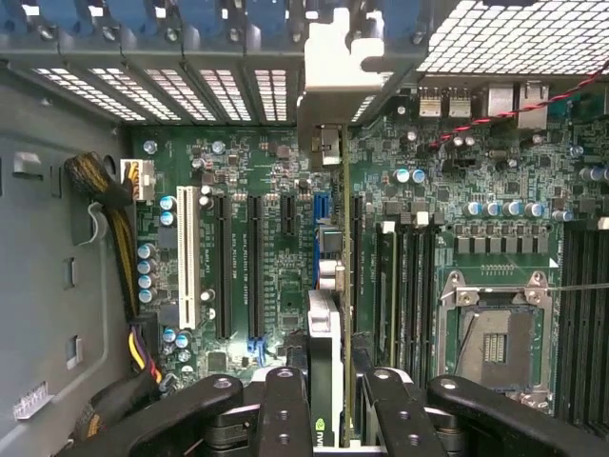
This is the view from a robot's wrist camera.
Point (227, 111) is at a depth of 0.198 metres.
Of the two, point (499, 185) and point (218, 416), the one nearest the camera is point (218, 416).
Of point (50, 360) and point (257, 360), the one sitting further away is point (257, 360).
Measured from the camera, point (78, 201) is 0.181 metres away.
Judging by eye, point (141, 155) is 0.229 metres from the camera.
